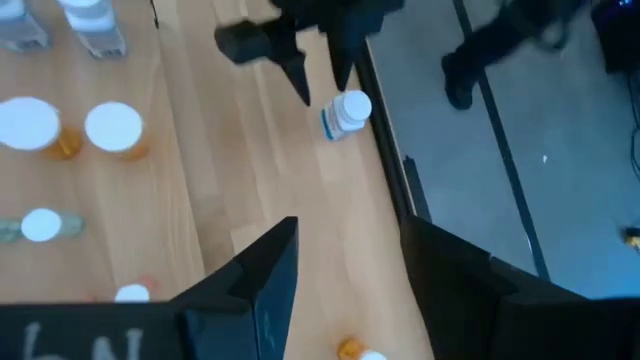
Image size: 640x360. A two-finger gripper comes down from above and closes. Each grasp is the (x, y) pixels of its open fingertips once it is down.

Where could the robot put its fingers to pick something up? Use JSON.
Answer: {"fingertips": [[55, 250], [60, 200]]}

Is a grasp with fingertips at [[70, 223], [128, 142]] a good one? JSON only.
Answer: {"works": false, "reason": "finger_hits_object"}

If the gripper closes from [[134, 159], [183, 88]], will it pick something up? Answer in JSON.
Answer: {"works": false, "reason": "finger_hits_object"}

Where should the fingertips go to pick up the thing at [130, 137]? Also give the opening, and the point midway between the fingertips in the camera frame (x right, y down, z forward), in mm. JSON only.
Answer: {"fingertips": [[92, 155], [151, 115]], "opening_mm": 66, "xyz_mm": [-191, -43, 314]}

